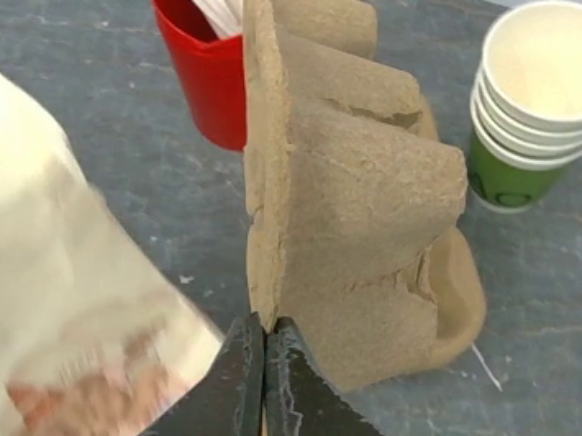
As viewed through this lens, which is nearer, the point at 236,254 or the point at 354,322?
the point at 354,322

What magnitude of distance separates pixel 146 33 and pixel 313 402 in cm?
62.8

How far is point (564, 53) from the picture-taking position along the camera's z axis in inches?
17.36

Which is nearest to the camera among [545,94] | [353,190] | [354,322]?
[353,190]

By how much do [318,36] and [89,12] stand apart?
567 millimetres

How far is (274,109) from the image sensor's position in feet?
0.443

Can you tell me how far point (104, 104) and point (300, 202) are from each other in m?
0.547

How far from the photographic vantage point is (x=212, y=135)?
1.981ft

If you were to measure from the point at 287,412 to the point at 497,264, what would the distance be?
0.490 metres

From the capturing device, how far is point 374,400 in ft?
1.699

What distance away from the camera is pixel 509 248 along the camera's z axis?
22.04 inches

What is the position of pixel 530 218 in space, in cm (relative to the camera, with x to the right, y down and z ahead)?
(19.0, 0.1, 56.9)

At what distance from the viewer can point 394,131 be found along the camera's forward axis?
0.501ft

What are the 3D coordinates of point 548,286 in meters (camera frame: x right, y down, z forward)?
(0.197, 0.053, 0.545)

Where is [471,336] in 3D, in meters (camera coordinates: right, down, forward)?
(0.117, 0.078, 0.460)

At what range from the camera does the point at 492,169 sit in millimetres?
509

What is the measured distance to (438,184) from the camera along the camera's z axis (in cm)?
15.2

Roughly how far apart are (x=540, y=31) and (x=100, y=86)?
0.388 m

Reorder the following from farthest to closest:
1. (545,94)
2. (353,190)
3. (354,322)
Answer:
(545,94) → (354,322) → (353,190)

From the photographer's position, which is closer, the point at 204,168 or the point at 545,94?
the point at 545,94

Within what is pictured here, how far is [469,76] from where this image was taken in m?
0.628
